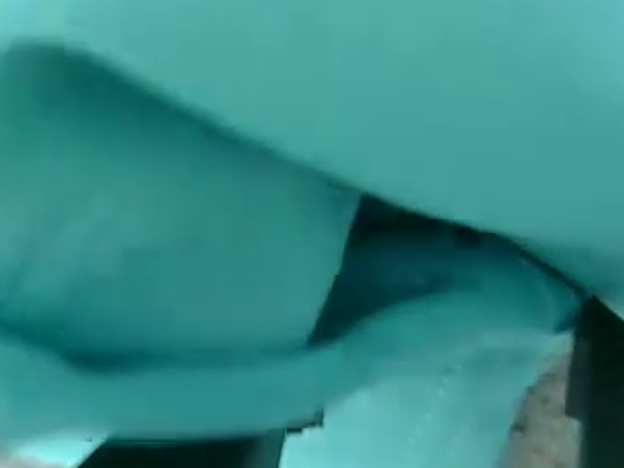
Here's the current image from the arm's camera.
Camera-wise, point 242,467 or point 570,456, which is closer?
point 242,467
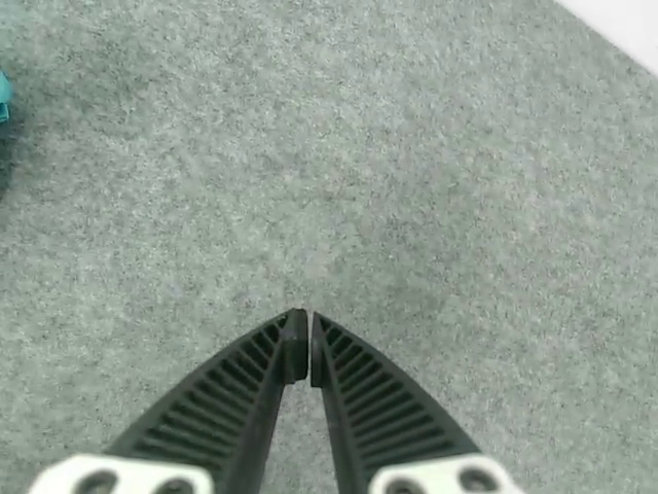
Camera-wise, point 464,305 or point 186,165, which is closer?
point 186,165
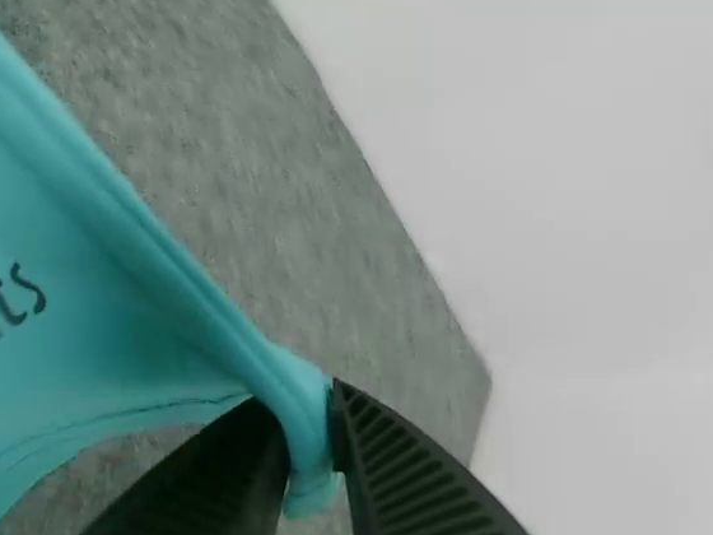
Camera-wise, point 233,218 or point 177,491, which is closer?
point 177,491
